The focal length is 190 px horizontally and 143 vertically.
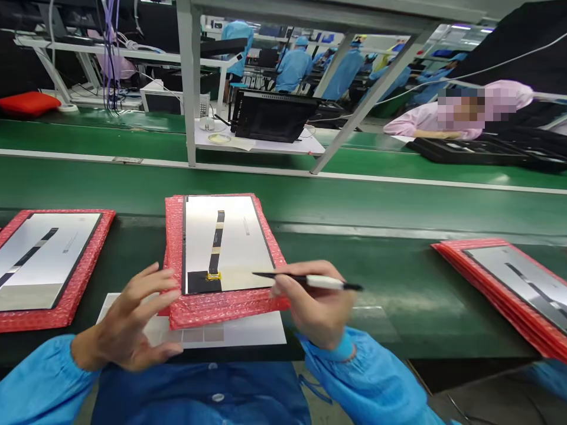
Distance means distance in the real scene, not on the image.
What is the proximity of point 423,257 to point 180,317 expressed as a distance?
63.8 cm

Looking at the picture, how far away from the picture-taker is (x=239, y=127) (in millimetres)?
622

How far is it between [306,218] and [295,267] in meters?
0.370

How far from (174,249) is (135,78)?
415.7cm

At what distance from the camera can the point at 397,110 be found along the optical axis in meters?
4.650

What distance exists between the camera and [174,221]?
1.012 ft

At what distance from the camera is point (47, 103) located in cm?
55.3

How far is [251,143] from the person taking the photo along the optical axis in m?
0.646

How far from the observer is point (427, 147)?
4.201 feet

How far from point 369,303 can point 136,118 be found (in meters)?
1.307

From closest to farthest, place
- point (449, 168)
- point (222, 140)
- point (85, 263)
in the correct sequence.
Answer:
point (85, 263), point (222, 140), point (449, 168)

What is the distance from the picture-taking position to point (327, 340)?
0.234m

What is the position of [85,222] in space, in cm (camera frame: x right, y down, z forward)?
(-41.7, 3.1, 29.7)

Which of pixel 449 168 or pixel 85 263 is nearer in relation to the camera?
pixel 85 263

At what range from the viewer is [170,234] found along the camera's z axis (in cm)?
29.2

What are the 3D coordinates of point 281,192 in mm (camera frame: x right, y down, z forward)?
(-12, -107, 774)

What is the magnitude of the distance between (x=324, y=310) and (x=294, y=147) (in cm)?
67.7

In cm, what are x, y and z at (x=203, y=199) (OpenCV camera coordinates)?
(-16.4, -3.6, 36.6)

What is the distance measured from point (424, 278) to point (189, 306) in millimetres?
567

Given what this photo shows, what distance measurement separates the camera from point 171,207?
0.327m

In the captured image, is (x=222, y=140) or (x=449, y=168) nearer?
(x=222, y=140)

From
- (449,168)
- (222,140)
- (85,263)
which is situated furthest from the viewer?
(449,168)
